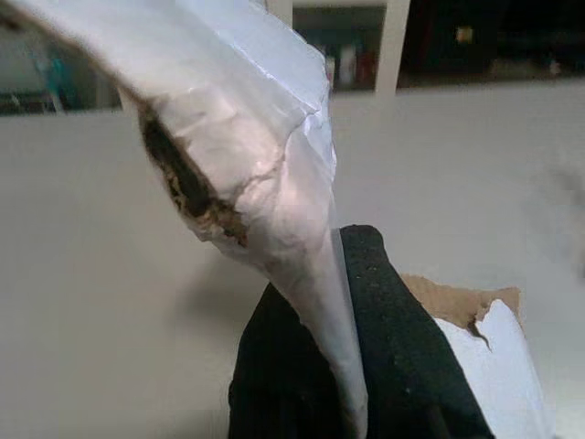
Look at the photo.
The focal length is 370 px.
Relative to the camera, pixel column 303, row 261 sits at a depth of 61 millimeters.
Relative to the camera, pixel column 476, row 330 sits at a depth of 120 millimeters.
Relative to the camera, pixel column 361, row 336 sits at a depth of 60 millimeters.
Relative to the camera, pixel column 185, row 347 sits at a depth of 174 millimeters.
